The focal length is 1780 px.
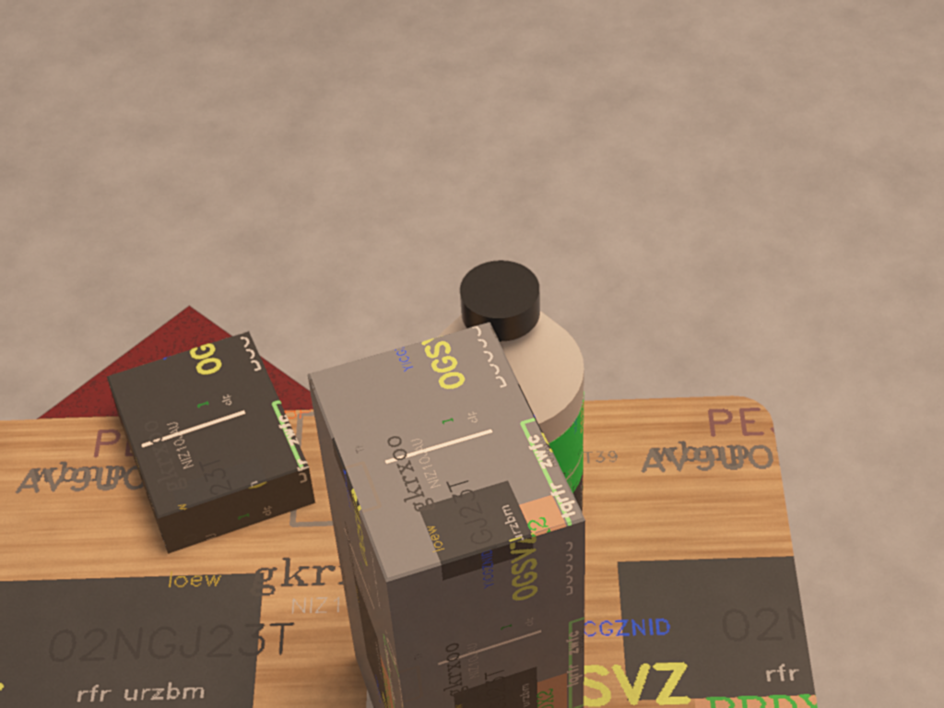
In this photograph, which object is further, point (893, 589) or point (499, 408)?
point (893, 589)

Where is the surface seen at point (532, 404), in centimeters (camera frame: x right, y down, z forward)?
(2.3, 1.9, 67.6)

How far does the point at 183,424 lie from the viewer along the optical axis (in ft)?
2.573

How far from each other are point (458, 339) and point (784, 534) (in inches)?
8.89

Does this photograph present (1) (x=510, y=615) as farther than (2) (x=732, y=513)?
No

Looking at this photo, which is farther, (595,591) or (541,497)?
(595,591)

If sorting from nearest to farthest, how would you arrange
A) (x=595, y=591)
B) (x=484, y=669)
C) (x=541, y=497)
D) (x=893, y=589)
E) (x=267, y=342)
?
(x=541, y=497)
(x=484, y=669)
(x=595, y=591)
(x=893, y=589)
(x=267, y=342)

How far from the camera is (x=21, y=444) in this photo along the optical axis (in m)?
0.816

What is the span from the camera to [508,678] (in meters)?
0.608

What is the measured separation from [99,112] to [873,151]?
890 millimetres

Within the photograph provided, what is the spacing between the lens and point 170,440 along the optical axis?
0.779 m

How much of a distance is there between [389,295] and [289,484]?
1.103 metres

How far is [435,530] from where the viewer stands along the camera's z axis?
554 mm

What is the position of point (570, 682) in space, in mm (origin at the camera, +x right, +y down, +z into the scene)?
(34, 115, 624)

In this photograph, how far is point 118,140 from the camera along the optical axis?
2048 mm

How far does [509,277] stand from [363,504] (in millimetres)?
139

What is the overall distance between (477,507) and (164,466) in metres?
0.249

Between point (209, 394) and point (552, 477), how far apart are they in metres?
0.271

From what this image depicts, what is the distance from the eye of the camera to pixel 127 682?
2.394ft

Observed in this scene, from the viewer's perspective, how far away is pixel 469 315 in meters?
0.661

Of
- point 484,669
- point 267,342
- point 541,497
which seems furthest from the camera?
point 267,342

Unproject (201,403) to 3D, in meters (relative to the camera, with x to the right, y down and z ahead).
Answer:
(-0.120, 0.022, 0.792)

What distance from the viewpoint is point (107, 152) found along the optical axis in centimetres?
203.5
